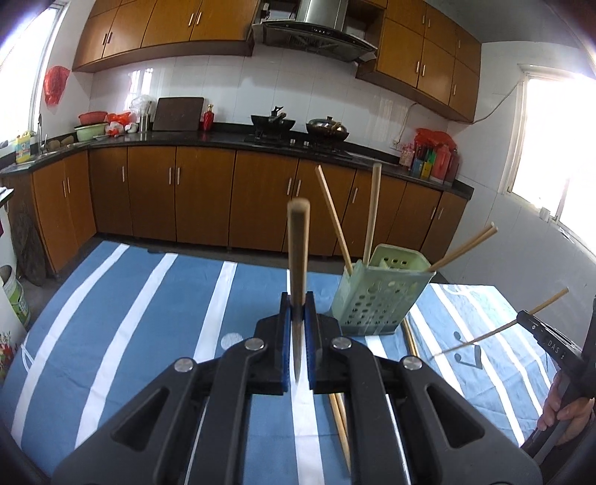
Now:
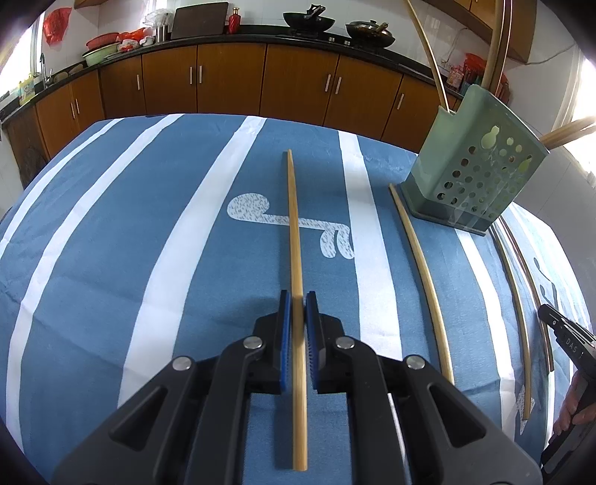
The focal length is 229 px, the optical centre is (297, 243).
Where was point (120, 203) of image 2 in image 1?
[154, 334]
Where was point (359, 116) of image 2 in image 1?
[318, 214]
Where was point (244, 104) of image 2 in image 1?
[216, 204]
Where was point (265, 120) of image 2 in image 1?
[236, 266]
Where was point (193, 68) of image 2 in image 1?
[172, 169]
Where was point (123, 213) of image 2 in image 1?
[158, 341]
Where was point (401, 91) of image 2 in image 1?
[355, 186]
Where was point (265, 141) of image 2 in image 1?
[237, 289]
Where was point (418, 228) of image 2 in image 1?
hidden
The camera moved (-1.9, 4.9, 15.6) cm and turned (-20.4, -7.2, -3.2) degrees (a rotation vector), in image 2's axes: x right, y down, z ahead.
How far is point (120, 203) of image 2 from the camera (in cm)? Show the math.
Match in image 1: (154, 334)
Lens distortion: too large to triangulate
Depth ≈ 14.9 cm
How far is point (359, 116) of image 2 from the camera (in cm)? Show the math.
Match in image 1: (318, 214)
Lens distortion: too large to triangulate
Depth ≈ 112.0 cm
